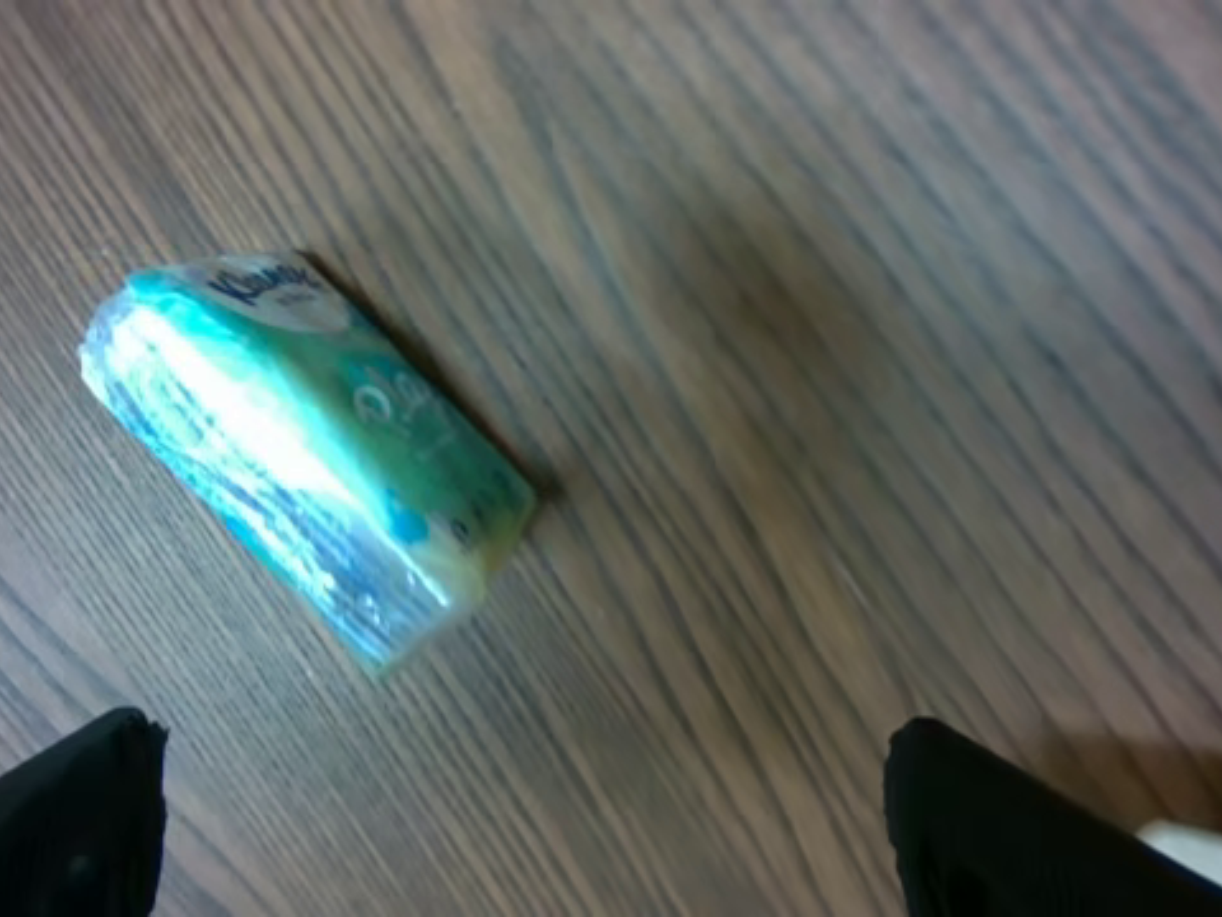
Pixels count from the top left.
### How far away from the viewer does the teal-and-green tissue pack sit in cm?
approximately 13.4 centimetres

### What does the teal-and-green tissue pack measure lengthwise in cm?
approximately 7.8 centimetres

